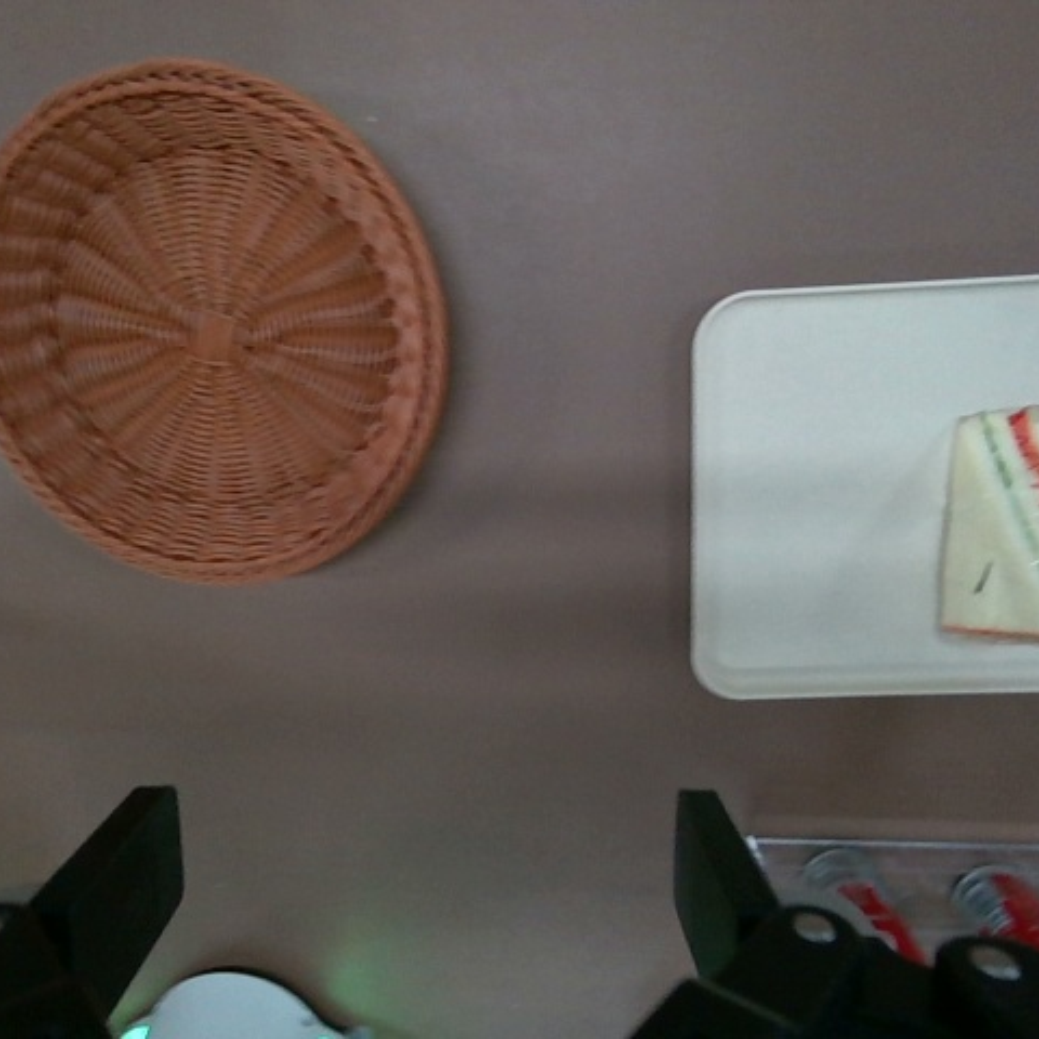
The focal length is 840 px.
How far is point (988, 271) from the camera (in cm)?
48.8
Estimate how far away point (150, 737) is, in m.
0.620
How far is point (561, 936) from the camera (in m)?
0.641
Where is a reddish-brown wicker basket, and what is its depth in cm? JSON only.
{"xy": [202, 321], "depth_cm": 51.7}
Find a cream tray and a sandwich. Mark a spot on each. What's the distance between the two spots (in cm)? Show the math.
Cream tray: pixel (817, 496), depth ≈ 53.2 cm
Sandwich: pixel (1027, 533), depth ≈ 46.8 cm
Offset across the image ≈ 9.7 cm
Depth offset = 53.2 − 46.8 = 6.4 cm
Distance = √(offset across the image² + depth offset²) = √(9.7² + 6.4²) = 11.6 cm
